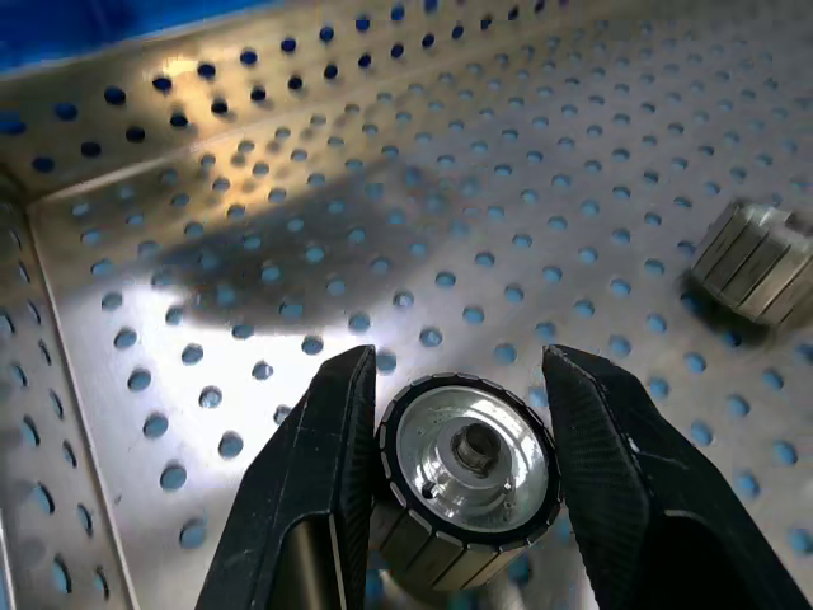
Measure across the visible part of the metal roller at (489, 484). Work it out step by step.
True span: about 3.1 cm
Edge pixels: (385, 477), (559, 489)
Span in the image = sqrt((559 - 385)^2 + (489 - 477)^2) = 174 px
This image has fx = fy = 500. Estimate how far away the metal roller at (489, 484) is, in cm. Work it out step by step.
Distance = focal length * true span / span in the image = 500 * 3.1 / 174 = 8.9 cm
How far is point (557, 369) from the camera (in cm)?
9.2
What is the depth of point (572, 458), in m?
0.085
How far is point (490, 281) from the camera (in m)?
0.156
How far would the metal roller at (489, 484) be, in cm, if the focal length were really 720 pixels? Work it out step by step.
Distance = focal length * true span / span in the image = 720 * 3.1 / 174 = 12.8 cm
